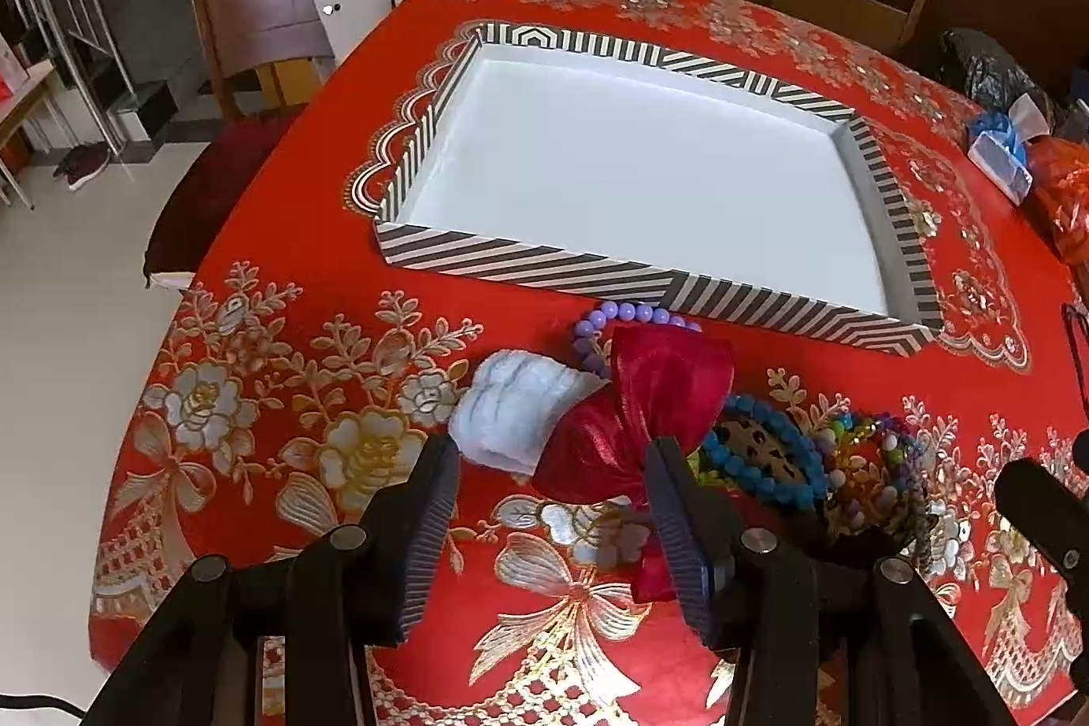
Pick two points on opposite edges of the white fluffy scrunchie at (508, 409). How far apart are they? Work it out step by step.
True size ≈ 5.3 cm
Edges: (472, 463), (554, 359)
Size in pixels = √((554 − 472)² + (463 − 359)²) = 132 px
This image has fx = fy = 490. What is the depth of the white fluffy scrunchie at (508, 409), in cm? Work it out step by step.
Depth = focal length × true size ÷ size in pixels = 490 × 5.3 ÷ 132 = 19.7 cm
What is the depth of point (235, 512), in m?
0.181
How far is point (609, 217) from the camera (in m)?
0.278
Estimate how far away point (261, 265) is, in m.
0.246
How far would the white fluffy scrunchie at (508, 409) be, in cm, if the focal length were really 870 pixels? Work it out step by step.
Depth = focal length × true size ÷ size in pixels = 870 × 5.3 ÷ 132 = 34.9 cm
